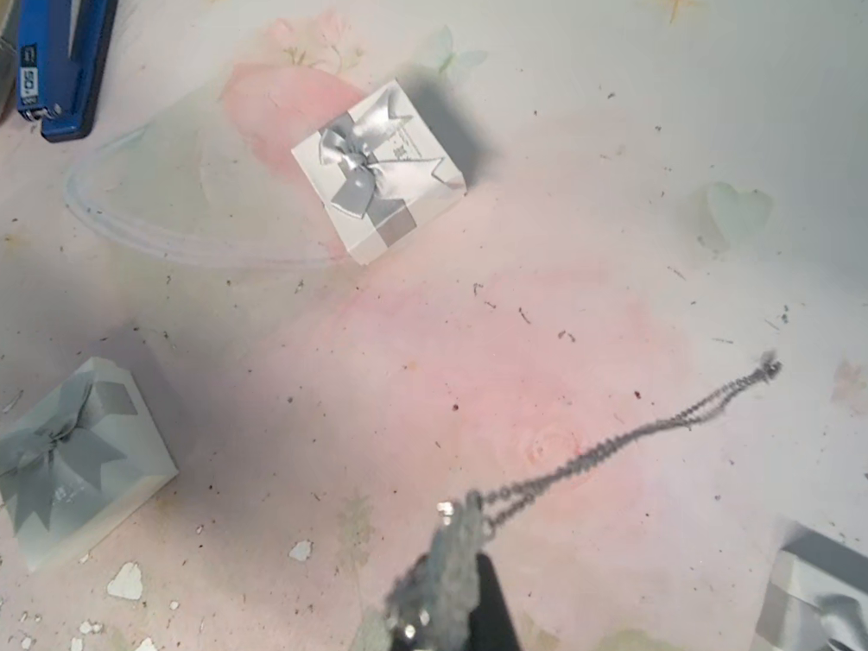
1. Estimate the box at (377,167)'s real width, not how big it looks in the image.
roughly 0.07 meters
